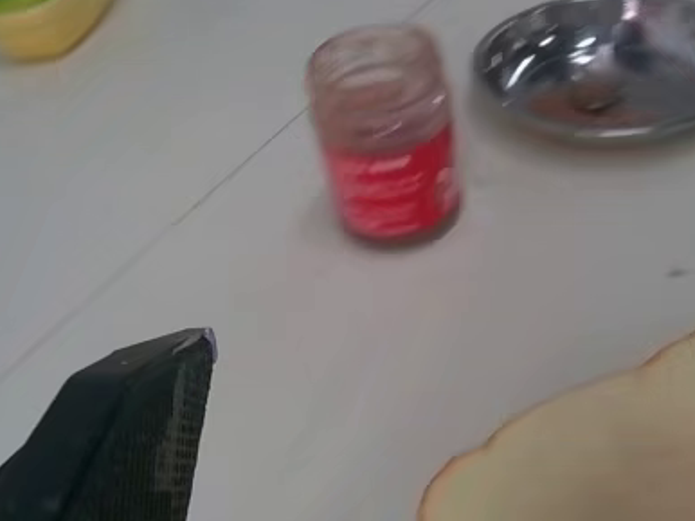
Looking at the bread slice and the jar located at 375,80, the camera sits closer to the bread slice.
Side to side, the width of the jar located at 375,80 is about 5 centimeters.
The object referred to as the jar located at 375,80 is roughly 9 centimeters long.
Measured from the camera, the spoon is 38 centimeters away.
